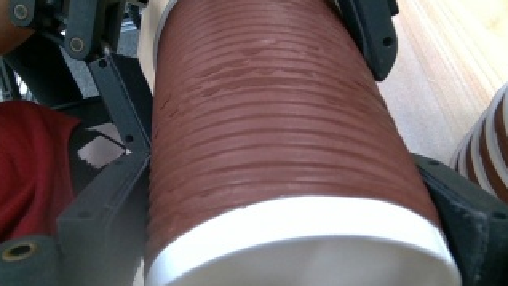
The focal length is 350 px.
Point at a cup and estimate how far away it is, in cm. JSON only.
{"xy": [278, 158], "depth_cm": 5.8}
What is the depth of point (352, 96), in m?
0.073
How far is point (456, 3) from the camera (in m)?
0.237
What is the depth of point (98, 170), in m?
0.300
